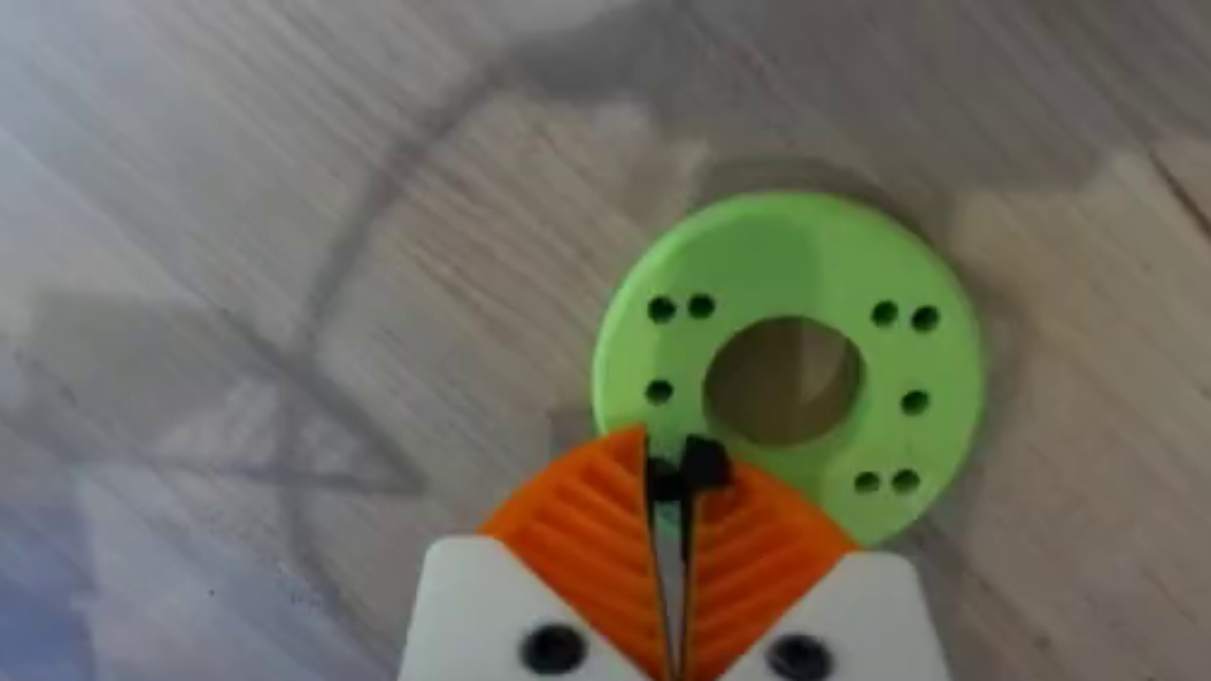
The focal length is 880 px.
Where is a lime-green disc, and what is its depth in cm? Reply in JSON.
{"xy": [778, 253], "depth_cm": 18.2}
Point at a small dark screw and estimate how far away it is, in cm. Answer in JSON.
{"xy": [554, 648], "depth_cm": 13.8}
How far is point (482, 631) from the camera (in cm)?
14.0
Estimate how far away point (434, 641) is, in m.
0.137
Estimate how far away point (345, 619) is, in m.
0.247
